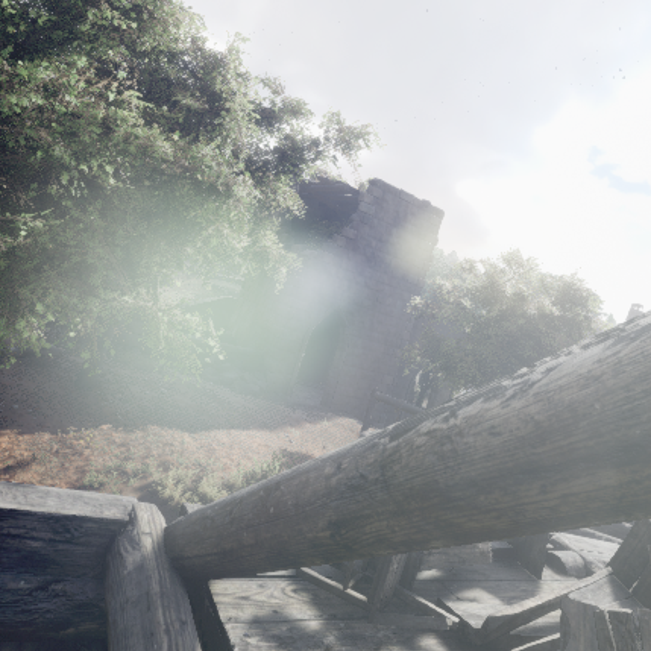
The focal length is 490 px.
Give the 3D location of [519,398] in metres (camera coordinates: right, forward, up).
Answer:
(0.50, 1.21, -0.18)

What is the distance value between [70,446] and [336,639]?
752 cm

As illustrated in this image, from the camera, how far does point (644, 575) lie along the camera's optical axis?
180 inches

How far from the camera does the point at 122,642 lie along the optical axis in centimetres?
281

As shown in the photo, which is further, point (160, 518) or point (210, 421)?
point (210, 421)

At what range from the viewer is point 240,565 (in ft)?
8.53

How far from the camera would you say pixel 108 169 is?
221 inches

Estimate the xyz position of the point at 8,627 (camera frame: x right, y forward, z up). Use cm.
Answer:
(-192, 351, -182)

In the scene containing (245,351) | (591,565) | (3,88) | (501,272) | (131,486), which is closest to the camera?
(3,88)

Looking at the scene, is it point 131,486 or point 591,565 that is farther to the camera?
point 131,486

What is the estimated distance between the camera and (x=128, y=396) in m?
11.6

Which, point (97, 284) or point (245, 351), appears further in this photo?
point (245, 351)

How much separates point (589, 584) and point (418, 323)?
63.7 ft

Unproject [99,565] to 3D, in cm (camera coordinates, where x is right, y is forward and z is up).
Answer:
(-148, 370, -157)

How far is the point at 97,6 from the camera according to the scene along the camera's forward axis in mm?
5372

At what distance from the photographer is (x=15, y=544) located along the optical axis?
11.4ft

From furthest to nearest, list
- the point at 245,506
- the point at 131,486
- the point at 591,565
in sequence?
the point at 131,486 → the point at 591,565 → the point at 245,506

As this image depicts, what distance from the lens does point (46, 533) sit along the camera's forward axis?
3533 millimetres

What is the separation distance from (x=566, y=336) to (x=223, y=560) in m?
13.8

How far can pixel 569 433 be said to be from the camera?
1043 millimetres

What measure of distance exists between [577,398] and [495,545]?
5020 mm

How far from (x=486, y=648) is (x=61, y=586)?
2922 millimetres

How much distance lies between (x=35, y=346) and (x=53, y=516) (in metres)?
1.22
